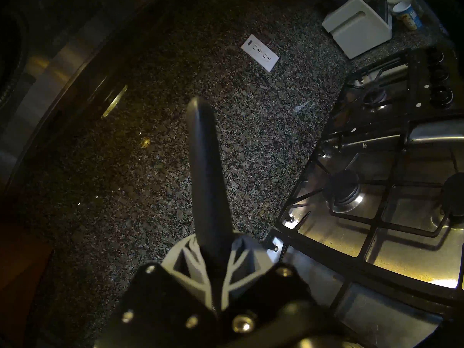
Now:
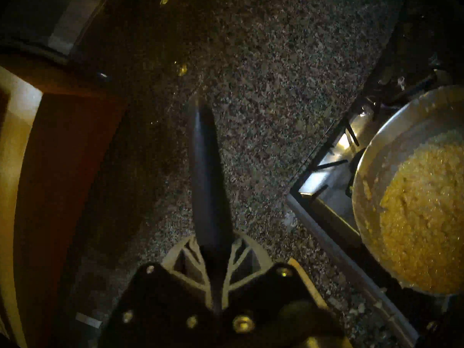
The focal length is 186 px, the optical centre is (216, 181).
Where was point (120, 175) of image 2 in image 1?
[51, 309]
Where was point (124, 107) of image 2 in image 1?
[47, 256]
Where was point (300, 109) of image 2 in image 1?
hidden
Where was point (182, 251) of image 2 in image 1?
on the gripper
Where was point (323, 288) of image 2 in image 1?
out of view
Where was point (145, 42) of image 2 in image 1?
[64, 195]
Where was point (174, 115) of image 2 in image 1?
[94, 262]
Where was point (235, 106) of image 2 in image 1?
[153, 251]
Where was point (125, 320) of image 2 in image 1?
on the gripper
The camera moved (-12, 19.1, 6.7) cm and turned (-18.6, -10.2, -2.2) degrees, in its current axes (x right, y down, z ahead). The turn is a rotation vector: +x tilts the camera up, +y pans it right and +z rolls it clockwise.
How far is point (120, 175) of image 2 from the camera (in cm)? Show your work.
Match in image 1: (51, 309)
Lens distortion: too large to triangulate
Estimated depth ≈ 46.6 cm
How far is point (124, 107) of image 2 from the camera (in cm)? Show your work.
Match in image 1: (47, 256)
Lens distortion: too large to triangulate
Estimated depth ≈ 39.6 cm
